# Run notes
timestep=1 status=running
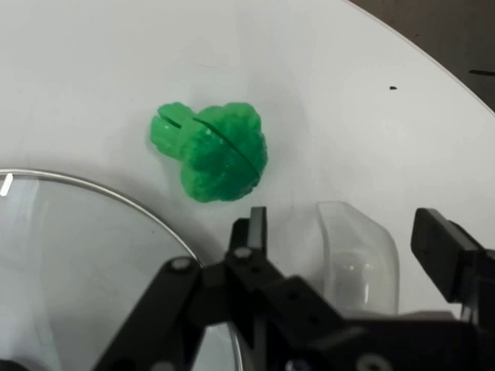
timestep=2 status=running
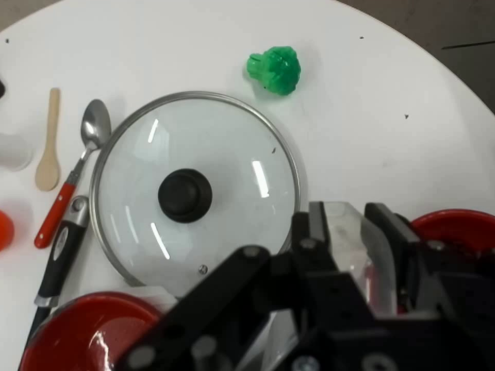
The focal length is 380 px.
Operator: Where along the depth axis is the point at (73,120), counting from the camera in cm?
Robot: The depth is 49.0 cm.
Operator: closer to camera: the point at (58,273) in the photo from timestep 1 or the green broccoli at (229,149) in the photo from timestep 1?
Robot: The green broccoli at (229,149) in the photo from timestep 1 is nearer.
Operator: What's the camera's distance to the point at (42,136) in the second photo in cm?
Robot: Around 49.6 cm.
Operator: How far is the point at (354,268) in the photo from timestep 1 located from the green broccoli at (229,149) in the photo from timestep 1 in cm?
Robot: That's roughly 9.8 cm.
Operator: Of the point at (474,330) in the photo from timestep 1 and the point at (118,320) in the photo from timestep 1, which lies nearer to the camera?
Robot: The point at (474,330) in the photo from timestep 1 is nearer the lens.
